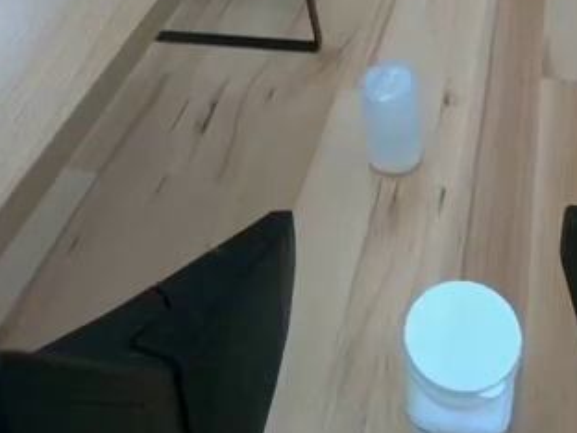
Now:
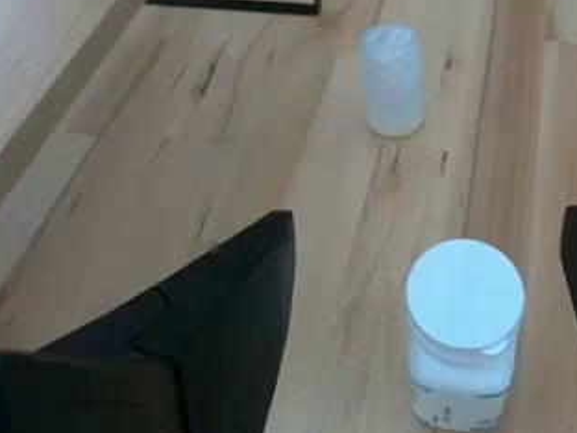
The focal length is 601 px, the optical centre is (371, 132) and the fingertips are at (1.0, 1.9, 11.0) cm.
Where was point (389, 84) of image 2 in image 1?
[388, 120]
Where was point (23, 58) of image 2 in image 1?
[32, 101]
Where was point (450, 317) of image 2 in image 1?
[448, 360]
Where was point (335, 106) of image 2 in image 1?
[334, 143]
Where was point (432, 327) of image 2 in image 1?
[430, 370]
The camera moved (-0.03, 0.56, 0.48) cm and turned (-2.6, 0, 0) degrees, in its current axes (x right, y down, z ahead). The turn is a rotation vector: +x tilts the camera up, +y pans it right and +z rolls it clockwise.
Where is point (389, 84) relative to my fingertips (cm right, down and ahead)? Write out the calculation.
Same point in image 1: (388, 120)
Lens distortion: small
With the camera's turn undone = (388, 120) rotated by (2.6, 0, 0) degrees = (388, 93)
Shift in y = 93 - 84 = 9 px, too small to triangulate
Depth ≈ 31.9 cm
Right of the camera = (x - centre x) · depth / focal length = (389 - 371) · 31.9 / 601 = 1.0 cm
Down from the camera = (y - centre y) · depth / focal length = (84 - 132) · 31.9 / 601 = -2.5 cm
Offset = (right, down, depth) - fingertips = (1.0, -2.5, 31.9) - (1.0, 1.9, 11.0) = (0.0, -4.4, 20.9) cm
Would closing now pinch that exact spot? no
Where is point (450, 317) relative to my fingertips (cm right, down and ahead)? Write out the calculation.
Same point in image 1: (448, 360)
Lens distortion: small, but the point shifts too little to triangulate reliably
Depth ≈ 19.5 cm
Right of the camera = (x - centre x) · depth / focal length = (450 - 371) · 19.5 / 601 = 2.6 cm
Down from the camera = (y - centre y) · depth / focal length = (317 - 132) · 19.5 / 601 = 6.0 cm
Offset = (right, down, depth) - fingertips = (2.6, 6.0, 19.5) - (1.0, 1.9, 11.0) = (1.6, 4.1, 8.5) cm
Would closing now pinch that exact spot? no
